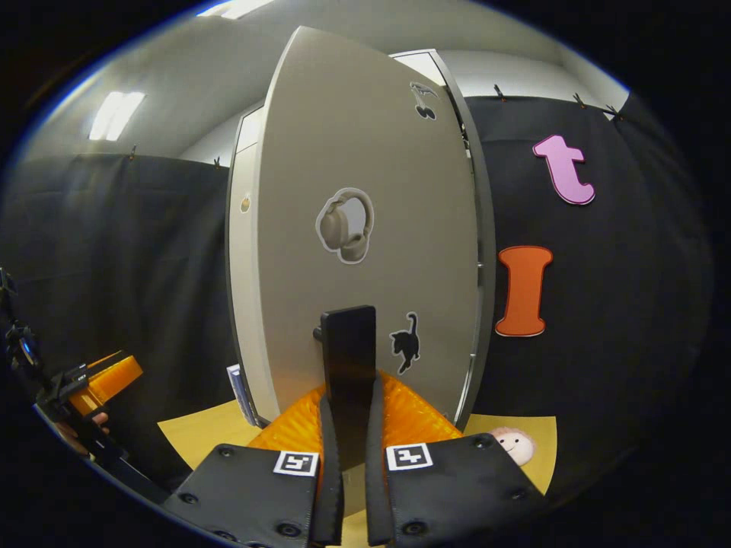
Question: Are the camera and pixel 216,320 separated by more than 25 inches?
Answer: Yep

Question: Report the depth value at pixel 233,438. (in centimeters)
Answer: Approx. 39.8 centimeters

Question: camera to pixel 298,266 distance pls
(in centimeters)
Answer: Approx. 11.9 centimeters

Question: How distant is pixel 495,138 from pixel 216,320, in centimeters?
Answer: Approx. 123.9 centimeters

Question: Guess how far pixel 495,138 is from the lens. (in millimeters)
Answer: Approx. 503 millimeters

